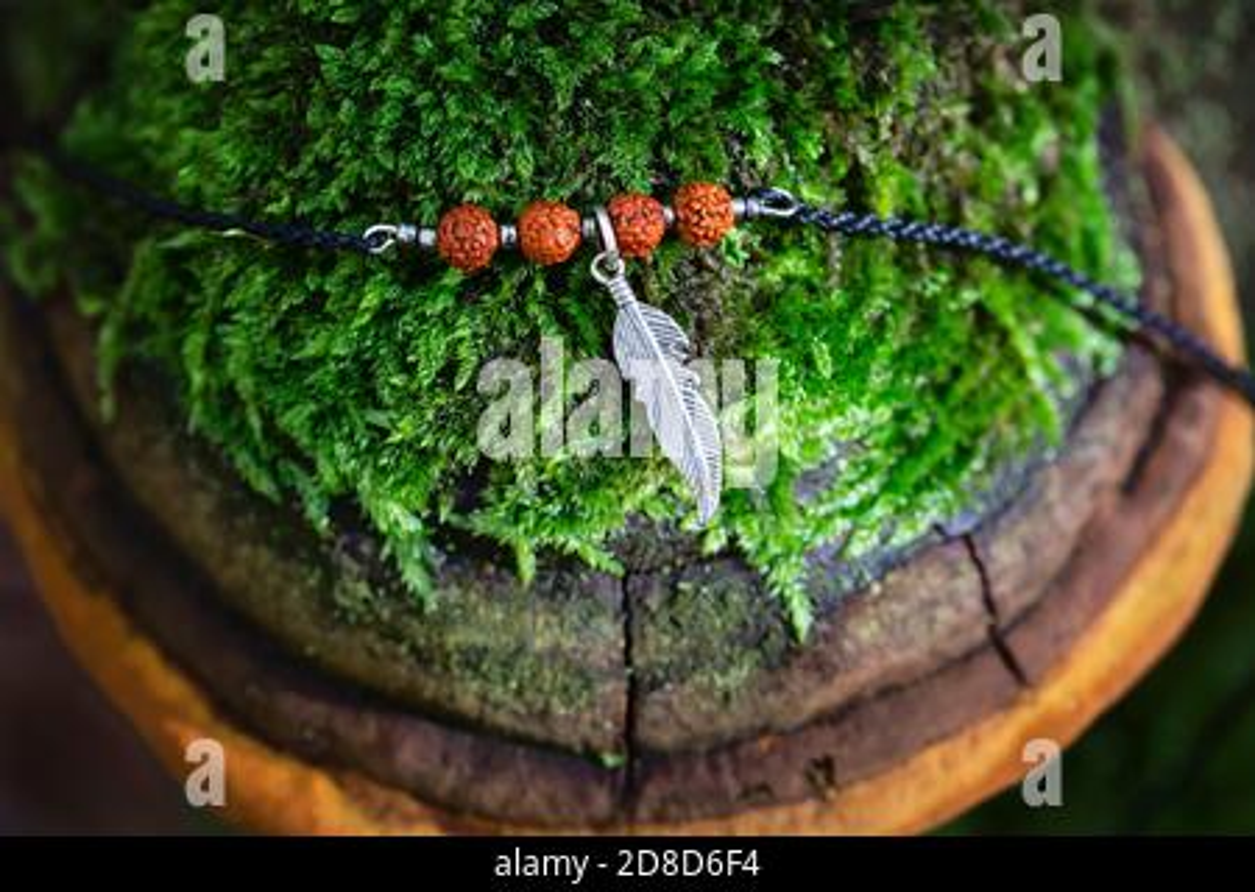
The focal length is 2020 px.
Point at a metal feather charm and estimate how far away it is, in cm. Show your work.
Position in the image: (662, 380)
Edge pixels: (598, 210), (718, 505)
Apparent size = √((718 − 598)² + (505 − 210)²) = 318 px
Actual size ≈ 3.4 cm
Depth = focal length × actual size / apparent size = 2020 × 3.4 / 318 = 21.6 cm
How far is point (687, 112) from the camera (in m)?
0.219
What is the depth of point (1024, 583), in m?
0.239
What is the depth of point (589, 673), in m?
0.227
